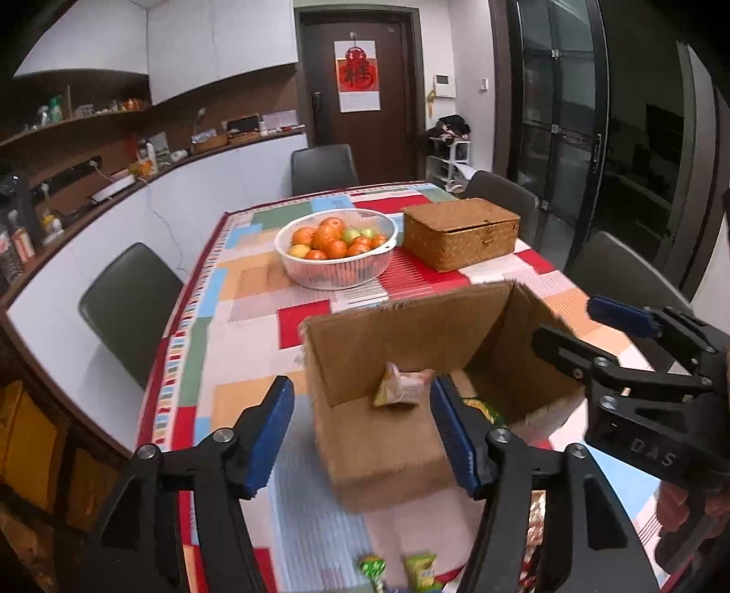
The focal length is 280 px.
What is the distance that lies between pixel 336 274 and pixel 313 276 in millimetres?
45

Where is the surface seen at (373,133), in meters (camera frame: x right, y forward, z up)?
(0.104, 2.030, 1.493)

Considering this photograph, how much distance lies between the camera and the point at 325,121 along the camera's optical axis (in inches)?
74.00

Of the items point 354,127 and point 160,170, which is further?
point 354,127

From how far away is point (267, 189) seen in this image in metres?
1.696

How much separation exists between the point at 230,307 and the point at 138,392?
2.552ft

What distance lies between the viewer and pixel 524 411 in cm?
28.4

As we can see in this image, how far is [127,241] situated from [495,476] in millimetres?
1383

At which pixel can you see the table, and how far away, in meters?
[256, 292], 0.546 meters

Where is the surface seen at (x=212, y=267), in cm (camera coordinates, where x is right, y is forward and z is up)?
(-38.2, 64.5, 10.9)

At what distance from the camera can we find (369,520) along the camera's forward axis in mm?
229

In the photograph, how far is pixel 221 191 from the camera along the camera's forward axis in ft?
5.292

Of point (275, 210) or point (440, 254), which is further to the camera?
point (275, 210)

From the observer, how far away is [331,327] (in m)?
0.250

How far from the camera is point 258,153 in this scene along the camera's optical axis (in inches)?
60.36

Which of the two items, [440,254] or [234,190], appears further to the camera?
[234,190]

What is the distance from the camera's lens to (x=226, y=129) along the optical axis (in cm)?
152.6

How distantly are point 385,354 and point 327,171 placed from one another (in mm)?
1492
